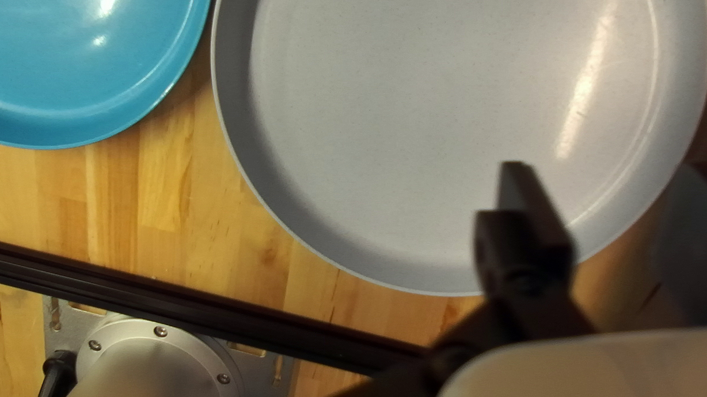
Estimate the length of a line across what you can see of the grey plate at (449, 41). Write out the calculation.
Real size: about 24.9 cm
Edges: (217, 101), (703, 101)
Size in the image = 703 - 217 = 486 px
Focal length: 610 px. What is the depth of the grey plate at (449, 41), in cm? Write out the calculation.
Distance from the camera = focal length * real size / size in the image = 610 * 24.9 / 486 = 31.3 cm
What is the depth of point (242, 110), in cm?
34.7
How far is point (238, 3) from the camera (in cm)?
31.9
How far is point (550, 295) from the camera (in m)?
0.108
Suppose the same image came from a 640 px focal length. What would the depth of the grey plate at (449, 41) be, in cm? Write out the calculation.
Distance from the camera = focal length * real size / size in the image = 640 * 24.9 / 486 = 32.8 cm
